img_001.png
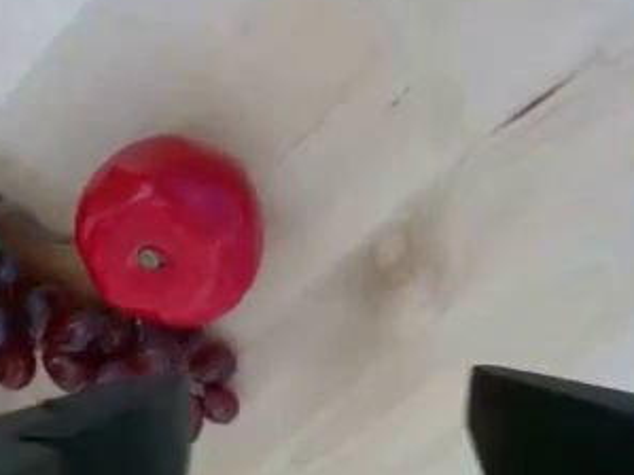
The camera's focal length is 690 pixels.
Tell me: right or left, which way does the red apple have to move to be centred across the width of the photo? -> right
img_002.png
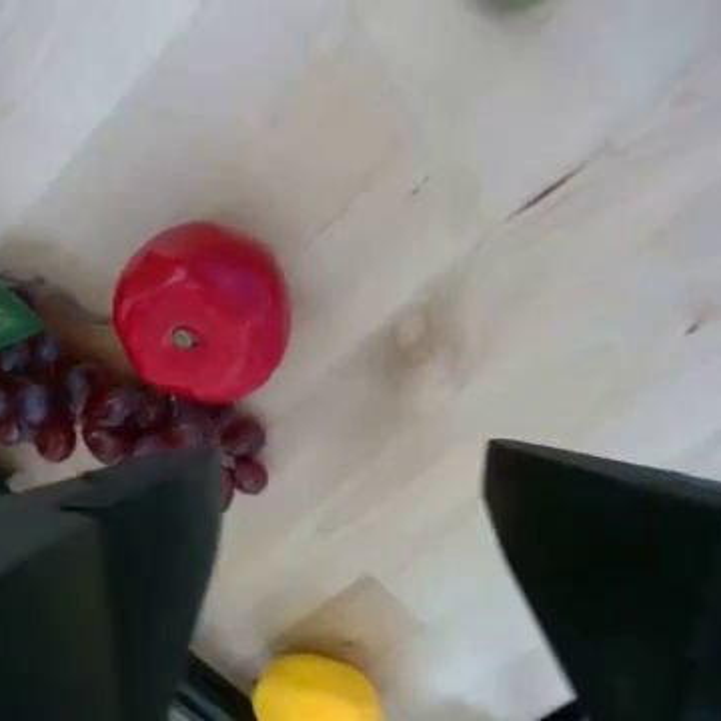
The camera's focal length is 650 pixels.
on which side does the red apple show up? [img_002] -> left
